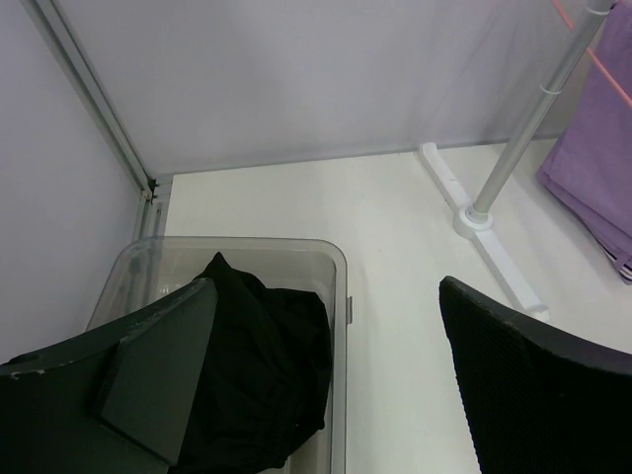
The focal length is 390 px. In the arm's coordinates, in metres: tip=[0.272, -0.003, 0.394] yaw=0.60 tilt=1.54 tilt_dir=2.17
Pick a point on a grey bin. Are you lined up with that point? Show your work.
Grey bin: pixel (152, 267)
Going straight down, the gripper lands at: (335, 441)
Gap right in the picture ≈ -0.250 m
Gap up in the picture ≈ 0.218 m
Picture right, in the arm's axes = (cos(yaw), sin(yaw)) = (cos(0.60), sin(0.60)) = (0.825, 0.565)
Picture up, in the arm's axes = (-sin(yaw), cos(yaw)) = (-0.565, 0.825)
Move = gap right × picture right + gap up × picture up = -0.250 × (0.825, 0.565) + 0.218 × (-0.565, 0.825) = (-0.329, 0.039) m
Target = tip + move = (0.272, -0.003) + (-0.329, 0.039) = (-0.057, 0.036) m
Distance to move = √((-0.329)² + 0.039²) = 0.331 m
Lined up (within 0.02 m)? 0.331 ≥ 0.02, so no
